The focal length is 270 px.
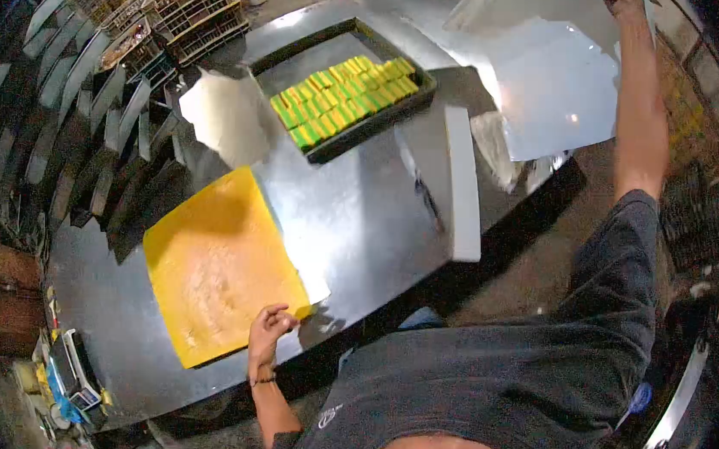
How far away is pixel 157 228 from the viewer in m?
0.60

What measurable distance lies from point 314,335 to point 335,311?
0.253 feet

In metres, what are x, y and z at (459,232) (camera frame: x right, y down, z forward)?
(0.241, 0.019, 0.605)

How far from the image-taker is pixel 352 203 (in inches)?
25.35

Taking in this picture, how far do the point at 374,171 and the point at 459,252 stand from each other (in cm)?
29.1

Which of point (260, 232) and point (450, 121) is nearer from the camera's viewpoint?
point (260, 232)

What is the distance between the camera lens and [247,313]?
0.55 metres

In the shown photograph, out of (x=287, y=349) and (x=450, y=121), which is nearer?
(x=287, y=349)

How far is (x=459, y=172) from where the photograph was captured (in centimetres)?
63.5

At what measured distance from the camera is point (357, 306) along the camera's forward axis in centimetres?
58.3

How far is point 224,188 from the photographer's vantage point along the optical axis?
624mm

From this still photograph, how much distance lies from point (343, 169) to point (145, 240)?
0.62 meters

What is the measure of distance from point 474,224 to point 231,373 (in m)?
0.73

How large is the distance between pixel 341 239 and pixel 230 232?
0.27m

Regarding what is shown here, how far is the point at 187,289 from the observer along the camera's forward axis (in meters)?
0.56

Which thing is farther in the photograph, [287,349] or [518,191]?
[518,191]

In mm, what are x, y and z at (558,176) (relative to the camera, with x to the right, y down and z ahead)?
(627, -152, 648)

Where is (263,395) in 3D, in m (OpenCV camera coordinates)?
(-0.168, 0.304, 0.373)

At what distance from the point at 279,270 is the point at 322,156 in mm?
304

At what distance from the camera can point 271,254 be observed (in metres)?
0.58

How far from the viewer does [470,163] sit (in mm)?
641
